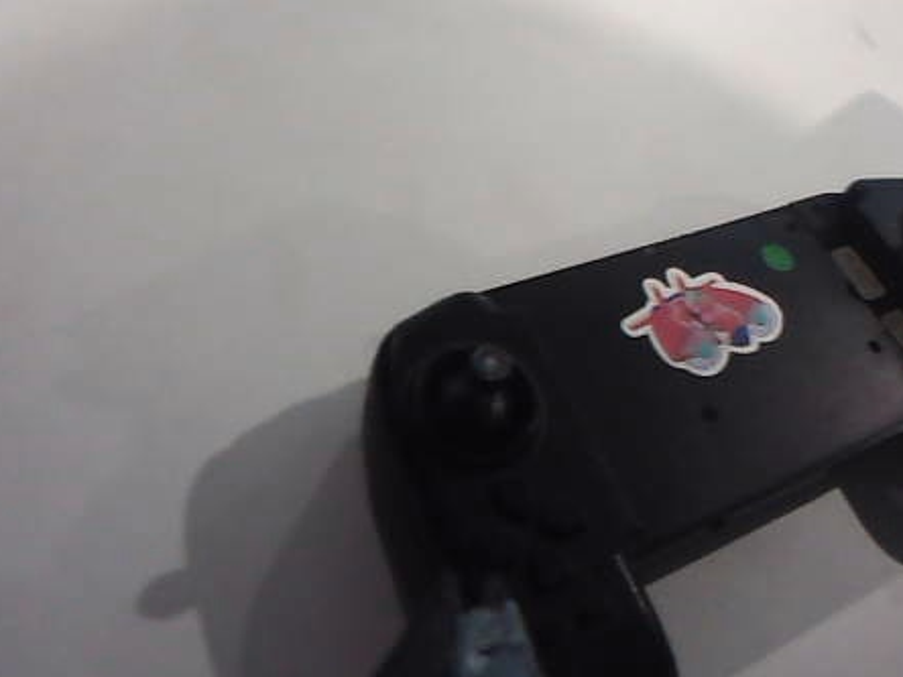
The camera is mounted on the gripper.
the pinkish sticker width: 3.6cm
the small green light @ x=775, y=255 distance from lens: 29.1cm
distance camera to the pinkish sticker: 26.5cm
